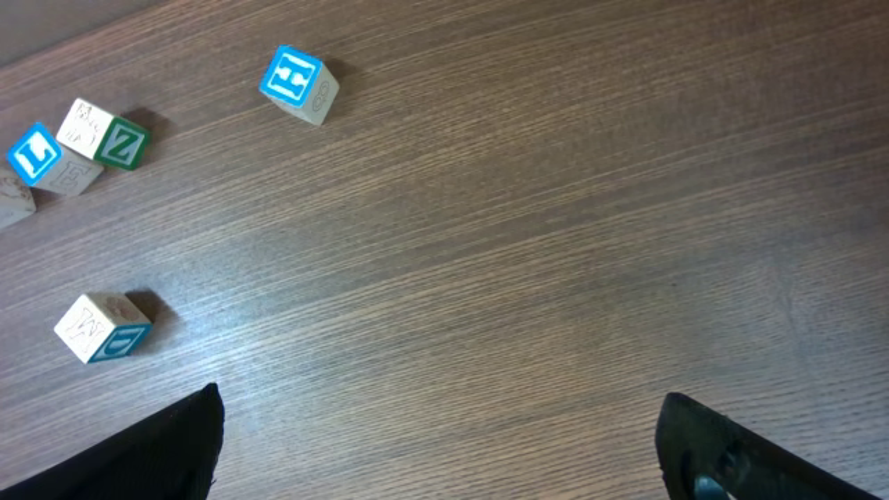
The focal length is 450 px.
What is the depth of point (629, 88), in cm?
26.8
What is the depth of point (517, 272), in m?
0.263
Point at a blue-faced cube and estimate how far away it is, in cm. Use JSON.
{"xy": [300, 88], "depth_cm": 25.9}
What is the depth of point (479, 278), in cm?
26.6
